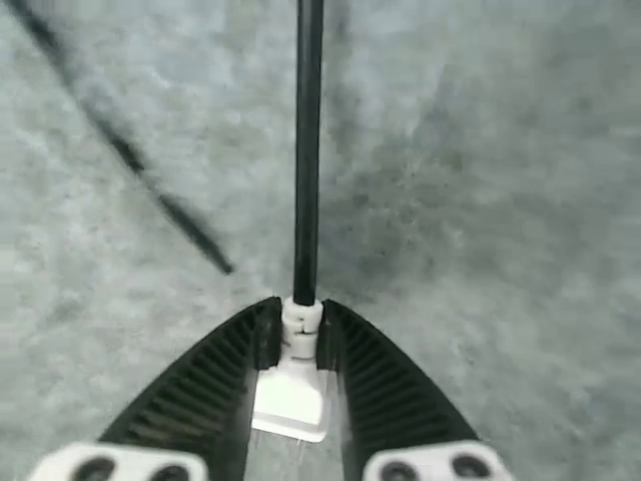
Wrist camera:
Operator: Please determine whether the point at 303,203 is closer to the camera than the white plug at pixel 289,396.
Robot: yes
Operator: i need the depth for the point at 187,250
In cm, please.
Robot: 13.1cm
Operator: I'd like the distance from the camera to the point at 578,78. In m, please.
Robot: 0.111m
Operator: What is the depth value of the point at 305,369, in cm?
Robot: 12.7cm
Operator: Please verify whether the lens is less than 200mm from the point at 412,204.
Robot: yes
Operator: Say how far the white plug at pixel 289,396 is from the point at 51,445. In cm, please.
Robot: 9.8cm
